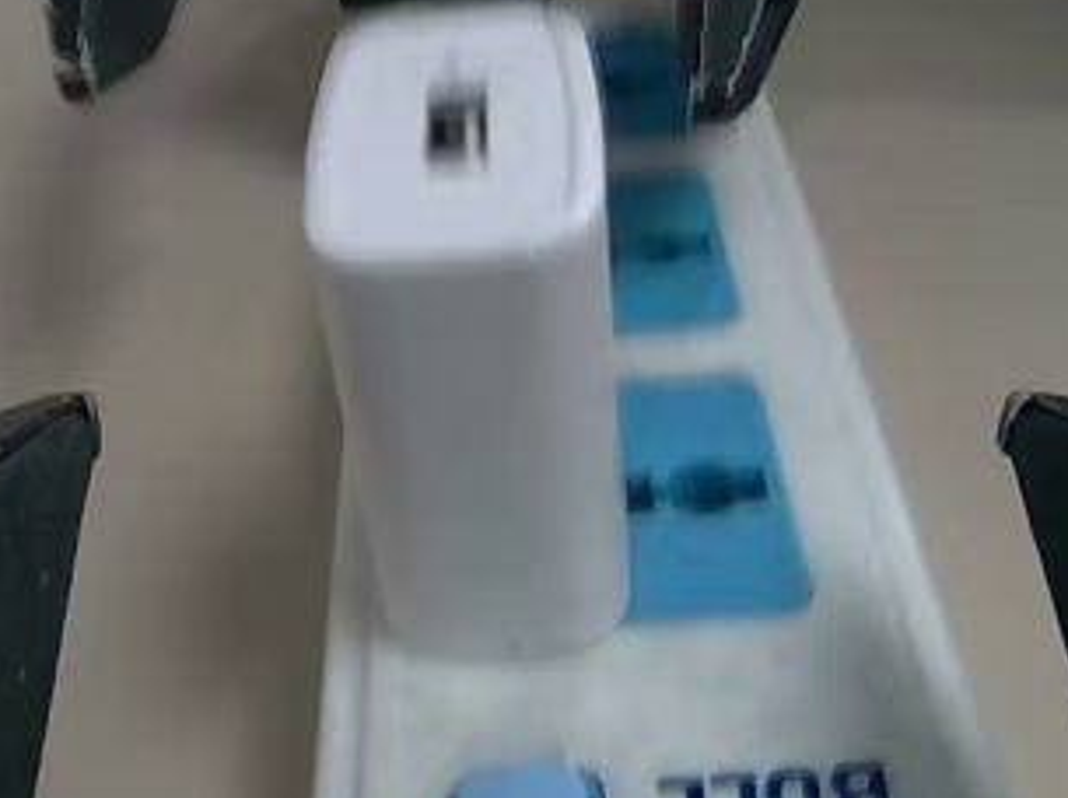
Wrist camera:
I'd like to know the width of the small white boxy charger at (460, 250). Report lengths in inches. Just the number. 0.8
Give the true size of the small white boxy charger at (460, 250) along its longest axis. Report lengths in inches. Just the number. 2.3
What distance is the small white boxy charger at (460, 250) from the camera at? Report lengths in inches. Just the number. 3.9
